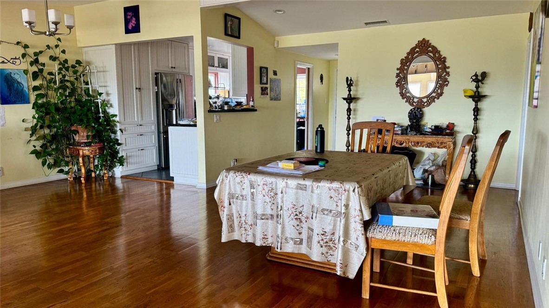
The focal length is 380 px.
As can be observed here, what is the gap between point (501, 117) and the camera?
509 cm

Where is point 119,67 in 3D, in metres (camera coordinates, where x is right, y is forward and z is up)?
(-2.37, 5.79, 1.32)

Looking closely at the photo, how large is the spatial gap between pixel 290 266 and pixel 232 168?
806 millimetres

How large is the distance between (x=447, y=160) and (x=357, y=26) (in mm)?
2409

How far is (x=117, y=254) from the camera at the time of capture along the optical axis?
9.40ft

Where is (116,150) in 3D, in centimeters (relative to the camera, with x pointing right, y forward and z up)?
(-244, 586, 6)

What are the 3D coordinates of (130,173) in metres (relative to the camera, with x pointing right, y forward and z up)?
(-2.33, 6.09, -0.31)

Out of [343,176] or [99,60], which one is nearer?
[343,176]

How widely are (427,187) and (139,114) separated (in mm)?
4543

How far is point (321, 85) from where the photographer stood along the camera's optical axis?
340 inches

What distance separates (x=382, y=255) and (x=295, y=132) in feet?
15.5

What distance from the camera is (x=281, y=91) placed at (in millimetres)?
6820

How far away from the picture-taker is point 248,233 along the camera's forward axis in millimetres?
2463

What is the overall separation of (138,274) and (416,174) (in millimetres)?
4150

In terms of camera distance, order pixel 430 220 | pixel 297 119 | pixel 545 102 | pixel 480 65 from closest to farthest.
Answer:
1. pixel 430 220
2. pixel 545 102
3. pixel 480 65
4. pixel 297 119

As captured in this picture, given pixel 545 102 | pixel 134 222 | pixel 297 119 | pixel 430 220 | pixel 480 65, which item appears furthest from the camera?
pixel 297 119

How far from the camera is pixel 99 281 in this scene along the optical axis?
244 cm

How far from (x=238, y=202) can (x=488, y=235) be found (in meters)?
2.25

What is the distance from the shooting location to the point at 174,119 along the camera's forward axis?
6633 millimetres

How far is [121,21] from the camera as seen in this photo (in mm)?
5449

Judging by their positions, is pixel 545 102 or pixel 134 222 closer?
pixel 545 102

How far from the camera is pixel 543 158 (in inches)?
93.4

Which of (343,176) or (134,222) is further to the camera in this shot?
(134,222)
